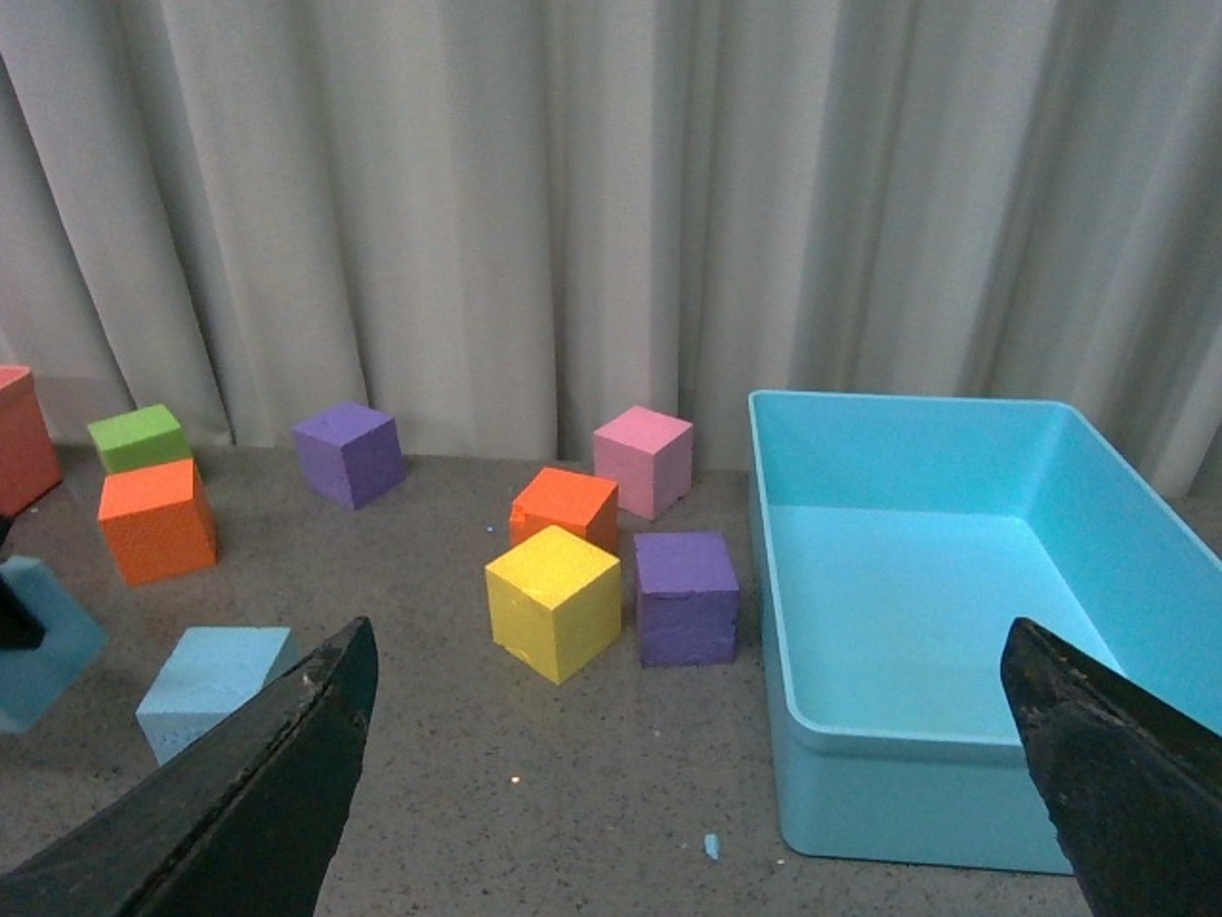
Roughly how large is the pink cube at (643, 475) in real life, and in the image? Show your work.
Actual span: about 9.3 cm
Opposite edges: (643, 407), (643, 516)
Span in the image = 516 - 407 = 109 px
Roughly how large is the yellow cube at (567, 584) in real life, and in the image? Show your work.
Actual span: about 8.8 cm
Opposite edges: (506, 646), (602, 550)
Span in the image = sqrt((602 - 506)^2 + (646 - 550)^2) = 136 px
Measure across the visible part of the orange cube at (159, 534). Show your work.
Actual span: about 8.3 cm
Opposite edges: (143, 469), (170, 576)
Span in the image = sqrt((170 - 143)^2 + (576 - 469)^2) = 110 px
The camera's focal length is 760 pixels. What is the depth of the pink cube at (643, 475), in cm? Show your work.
Depth = focal length * actual span / span in the image = 760 * 9.3 / 109 = 64.8 cm
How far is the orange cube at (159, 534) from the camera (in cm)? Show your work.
Depth = focal length * actual span / span in the image = 760 * 8.3 / 110 = 57.3 cm
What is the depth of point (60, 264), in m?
0.644
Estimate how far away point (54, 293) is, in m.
0.654
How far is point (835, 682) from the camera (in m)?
0.464
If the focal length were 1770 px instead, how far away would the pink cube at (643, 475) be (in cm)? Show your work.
Depth = focal length * actual span / span in the image = 1770 * 9.3 / 109 = 151.0 cm
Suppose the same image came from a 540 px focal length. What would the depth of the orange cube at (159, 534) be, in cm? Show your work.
Depth = focal length * actual span / span in the image = 540 * 8.3 / 110 = 40.7 cm
